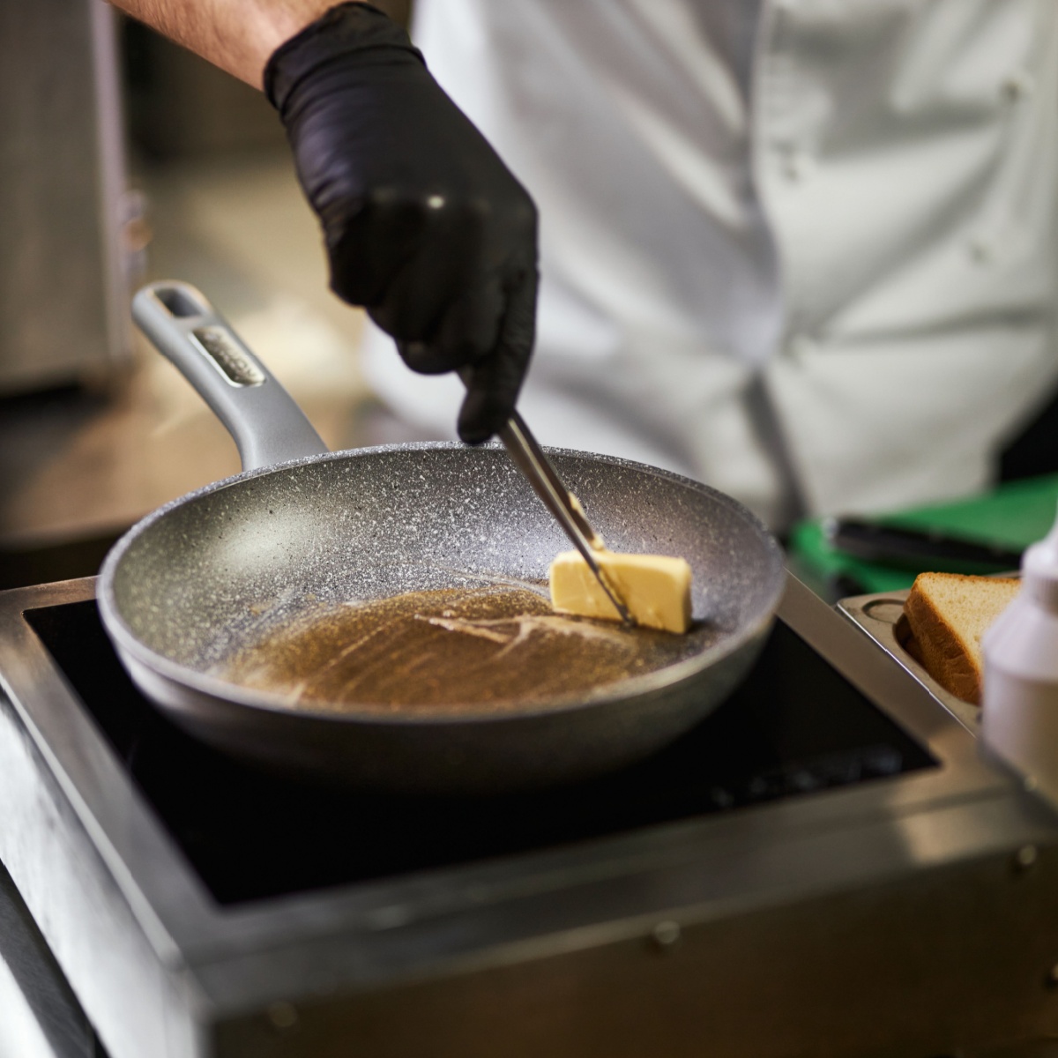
Measured from the camera, the block of butter at pixel [630, 583] is 35.3 inches away.
The range from the camera to the pan rim at pixel [424, 716] is 29.7 inches.
In terms of distance to the camera, between the point at [997, 797] and the frying pan at pixel [388, 552] the larger belongs to the frying pan at pixel [388, 552].
